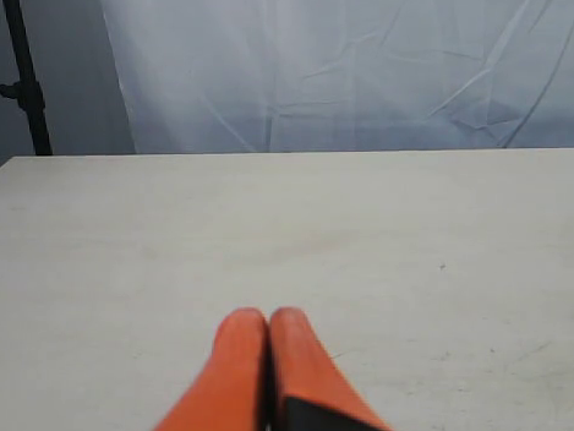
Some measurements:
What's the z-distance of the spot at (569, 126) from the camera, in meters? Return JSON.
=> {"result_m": 0.741}
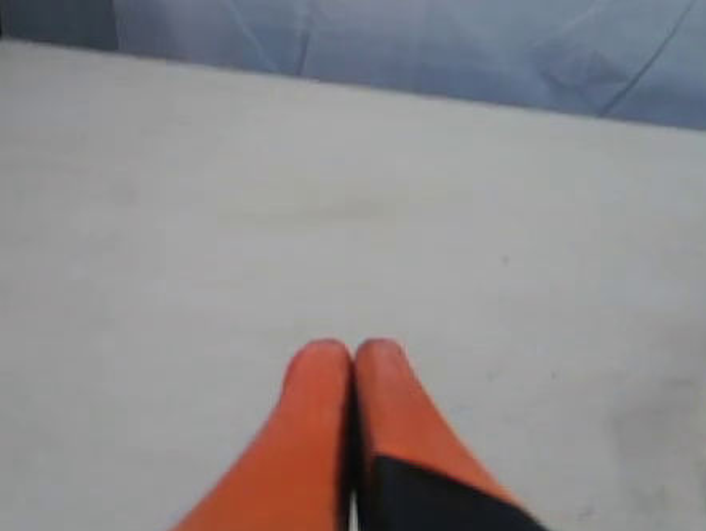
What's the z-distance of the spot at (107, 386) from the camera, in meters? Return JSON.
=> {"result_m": 0.378}
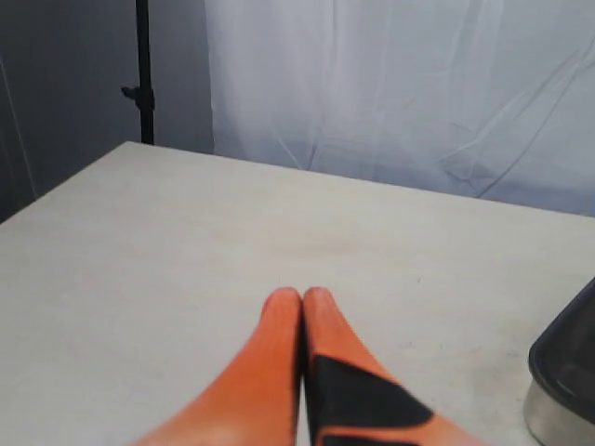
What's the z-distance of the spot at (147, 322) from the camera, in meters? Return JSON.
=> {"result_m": 0.435}
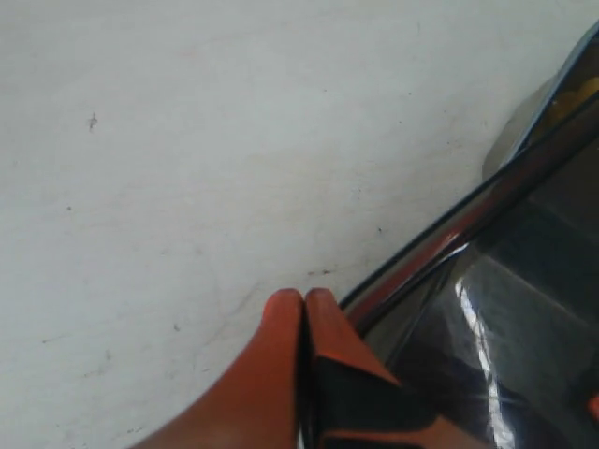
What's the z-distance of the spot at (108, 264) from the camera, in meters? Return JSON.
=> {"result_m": 0.192}
